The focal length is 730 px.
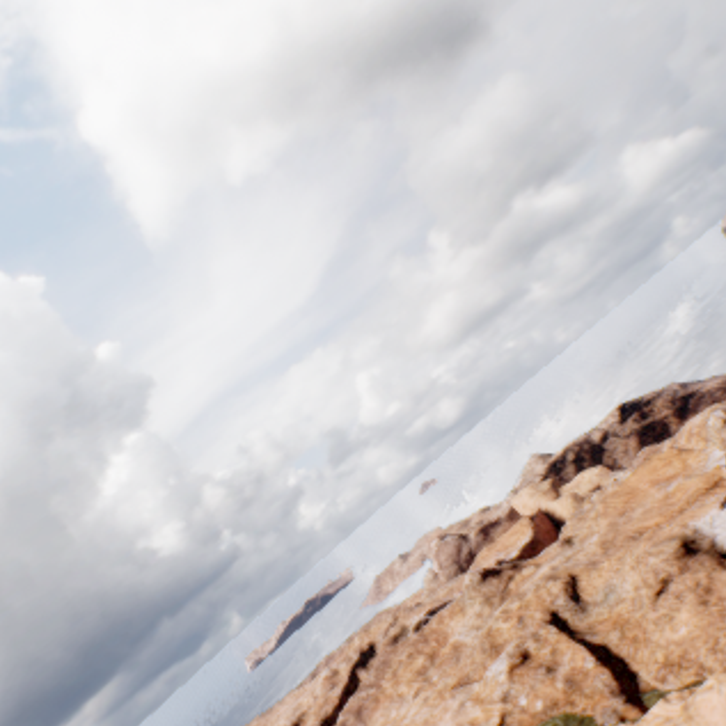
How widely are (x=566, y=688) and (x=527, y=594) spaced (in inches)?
468

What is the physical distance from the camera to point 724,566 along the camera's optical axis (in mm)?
36737

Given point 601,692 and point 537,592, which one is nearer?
point 601,692

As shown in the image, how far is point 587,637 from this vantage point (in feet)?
134

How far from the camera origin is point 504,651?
42.8 meters

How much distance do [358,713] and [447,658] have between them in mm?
8435

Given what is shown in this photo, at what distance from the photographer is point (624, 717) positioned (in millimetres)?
32517

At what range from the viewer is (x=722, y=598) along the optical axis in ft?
115

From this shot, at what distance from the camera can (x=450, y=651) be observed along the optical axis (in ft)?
191

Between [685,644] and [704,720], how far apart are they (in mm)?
11753

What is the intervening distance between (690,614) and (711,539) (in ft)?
16.5

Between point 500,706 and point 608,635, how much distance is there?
709cm

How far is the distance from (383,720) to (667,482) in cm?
2701

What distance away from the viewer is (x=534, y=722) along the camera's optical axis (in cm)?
3690

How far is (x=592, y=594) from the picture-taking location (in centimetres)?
4487

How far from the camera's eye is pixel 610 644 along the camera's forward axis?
39.4 metres

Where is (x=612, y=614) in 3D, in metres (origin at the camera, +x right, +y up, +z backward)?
(14.04, -14.74, -42.16)

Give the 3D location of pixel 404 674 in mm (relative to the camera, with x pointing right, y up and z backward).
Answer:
(3280, -26340, -59175)

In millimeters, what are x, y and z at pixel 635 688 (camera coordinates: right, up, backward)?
(12930, -15906, -35216)
